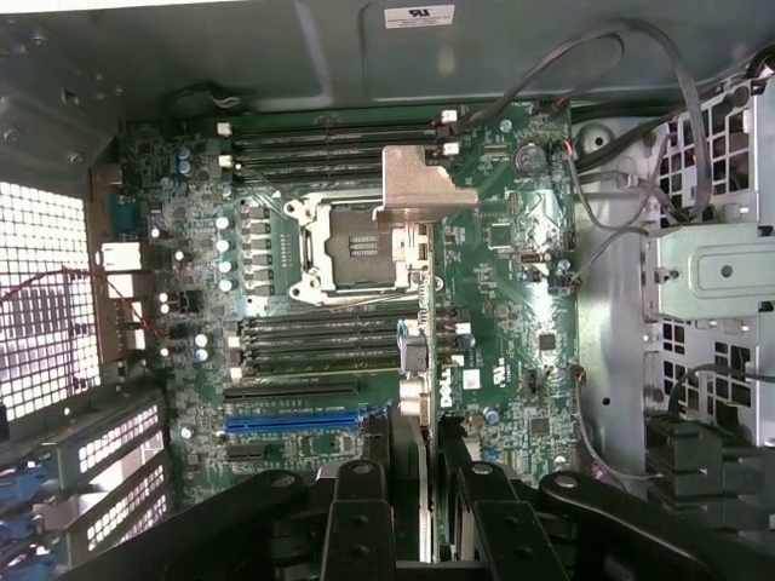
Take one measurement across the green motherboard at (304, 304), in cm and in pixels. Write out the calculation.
Actual span ≈ 27.8 cm
Opposite edges: (153, 315), (572, 285)
Span in pixels = √((572 - 153)² + (315 - 285)²) = 420 px
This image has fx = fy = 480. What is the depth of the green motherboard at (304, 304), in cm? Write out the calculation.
Depth = focal length · actual span / span in pixels = 480 · 27.8 / 420 = 31.8 cm
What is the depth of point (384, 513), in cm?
8.7
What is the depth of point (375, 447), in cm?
12.7
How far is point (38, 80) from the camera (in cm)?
20.6
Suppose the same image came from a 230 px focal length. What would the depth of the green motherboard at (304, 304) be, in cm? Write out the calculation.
Depth = focal length · actual span / span in pixels = 230 · 27.8 / 420 = 15.2 cm
